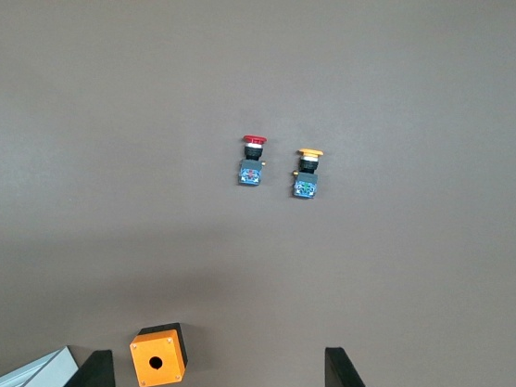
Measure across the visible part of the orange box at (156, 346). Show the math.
Physical size ≈ 9.6 cm
Edge pixels: (153, 326), (164, 383)
Size in pixels = √((164 − 153)² + (383 − 326)²) = 58 px
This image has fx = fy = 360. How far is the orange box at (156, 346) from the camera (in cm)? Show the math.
Depth = focal length × physical size / size in pixels = 360 × 9.6 / 58 = 59.6 cm
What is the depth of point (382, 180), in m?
0.60
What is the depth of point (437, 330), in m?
0.63
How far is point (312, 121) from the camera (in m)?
0.59
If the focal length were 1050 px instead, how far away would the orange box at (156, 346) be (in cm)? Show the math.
Depth = focal length × physical size / size in pixels = 1050 × 9.6 / 58 = 173.8 cm
